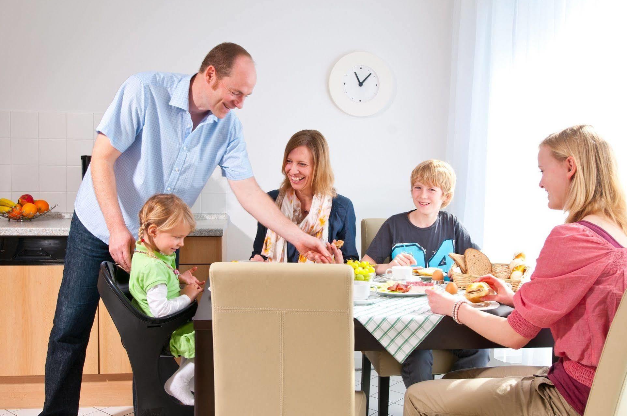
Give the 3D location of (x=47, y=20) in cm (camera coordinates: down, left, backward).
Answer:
(-109, 155, -317)

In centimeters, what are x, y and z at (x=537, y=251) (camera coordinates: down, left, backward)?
(21, -106, -257)

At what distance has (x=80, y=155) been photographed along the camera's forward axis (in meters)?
3.22

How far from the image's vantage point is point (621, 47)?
6.73 ft

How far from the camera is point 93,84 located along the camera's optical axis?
321 cm

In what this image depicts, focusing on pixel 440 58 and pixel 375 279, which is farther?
pixel 440 58

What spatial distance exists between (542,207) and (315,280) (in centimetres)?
178

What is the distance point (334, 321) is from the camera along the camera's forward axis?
1.15 meters

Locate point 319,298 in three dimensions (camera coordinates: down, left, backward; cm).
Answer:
(19, -1, -114)

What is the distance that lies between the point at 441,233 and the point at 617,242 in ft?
4.10

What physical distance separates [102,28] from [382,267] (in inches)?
88.3

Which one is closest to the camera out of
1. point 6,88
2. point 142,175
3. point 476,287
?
point 476,287

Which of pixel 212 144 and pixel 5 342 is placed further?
pixel 5 342

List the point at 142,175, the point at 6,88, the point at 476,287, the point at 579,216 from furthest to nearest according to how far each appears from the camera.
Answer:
the point at 6,88
the point at 142,175
the point at 476,287
the point at 579,216

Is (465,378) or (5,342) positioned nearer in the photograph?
(465,378)

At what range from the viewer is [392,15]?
11.2 ft

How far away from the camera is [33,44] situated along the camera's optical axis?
3.16m

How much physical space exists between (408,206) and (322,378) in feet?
7.71

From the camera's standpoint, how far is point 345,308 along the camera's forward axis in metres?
1.14

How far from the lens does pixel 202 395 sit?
1.38 metres

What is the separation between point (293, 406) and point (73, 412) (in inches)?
49.1

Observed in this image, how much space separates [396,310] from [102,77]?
251 cm

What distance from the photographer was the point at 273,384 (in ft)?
3.95
